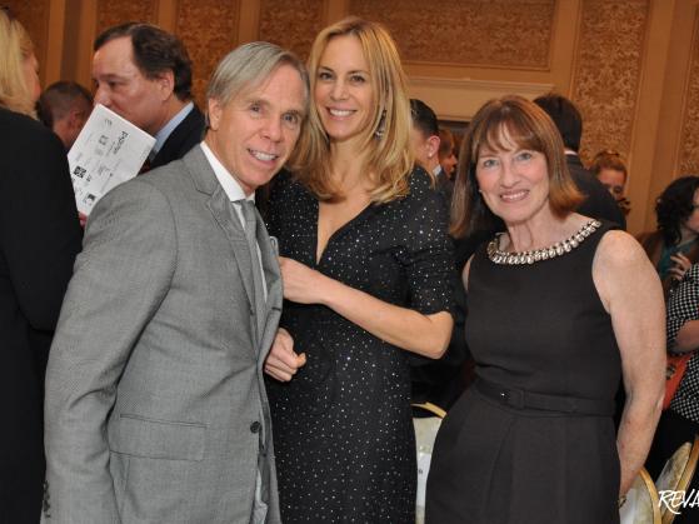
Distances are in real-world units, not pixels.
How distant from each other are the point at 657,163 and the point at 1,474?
6339 mm

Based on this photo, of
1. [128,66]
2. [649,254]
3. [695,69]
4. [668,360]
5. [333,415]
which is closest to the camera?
[333,415]

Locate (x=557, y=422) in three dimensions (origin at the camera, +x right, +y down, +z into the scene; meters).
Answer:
(0.49, 0.38, 1.94)

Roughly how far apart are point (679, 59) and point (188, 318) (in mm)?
6509

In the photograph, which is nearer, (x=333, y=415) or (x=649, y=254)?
(x=333, y=415)

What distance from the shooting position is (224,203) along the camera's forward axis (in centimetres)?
159

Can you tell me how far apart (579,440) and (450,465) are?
346mm

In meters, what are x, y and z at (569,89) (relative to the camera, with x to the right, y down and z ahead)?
(1.92, -1.50, 7.13)

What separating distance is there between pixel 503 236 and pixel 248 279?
936 millimetres

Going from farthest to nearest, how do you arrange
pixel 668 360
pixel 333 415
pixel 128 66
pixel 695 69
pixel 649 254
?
1. pixel 695 69
2. pixel 649 254
3. pixel 668 360
4. pixel 128 66
5. pixel 333 415

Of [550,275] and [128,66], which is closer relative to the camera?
[550,275]

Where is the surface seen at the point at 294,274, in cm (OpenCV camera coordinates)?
(-12, 3, 185)

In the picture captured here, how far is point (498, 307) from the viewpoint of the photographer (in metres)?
2.07

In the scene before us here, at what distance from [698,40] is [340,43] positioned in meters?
5.82

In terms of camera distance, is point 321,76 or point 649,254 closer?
point 321,76

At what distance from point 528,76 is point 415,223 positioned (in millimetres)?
5677

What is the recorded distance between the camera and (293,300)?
1.87 m

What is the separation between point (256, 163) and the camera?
1.65 metres

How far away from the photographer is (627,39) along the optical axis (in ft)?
23.0

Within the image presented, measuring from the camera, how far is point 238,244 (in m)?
1.56

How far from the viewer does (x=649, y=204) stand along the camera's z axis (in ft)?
22.8

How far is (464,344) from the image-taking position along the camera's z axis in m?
2.56

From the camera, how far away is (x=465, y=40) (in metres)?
7.48
